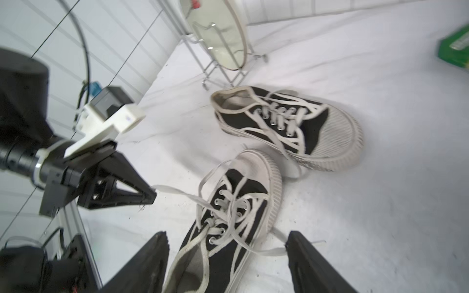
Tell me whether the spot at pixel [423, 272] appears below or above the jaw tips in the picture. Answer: below
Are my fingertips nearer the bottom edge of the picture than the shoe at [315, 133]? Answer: yep
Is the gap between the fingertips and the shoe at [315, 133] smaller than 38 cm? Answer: yep
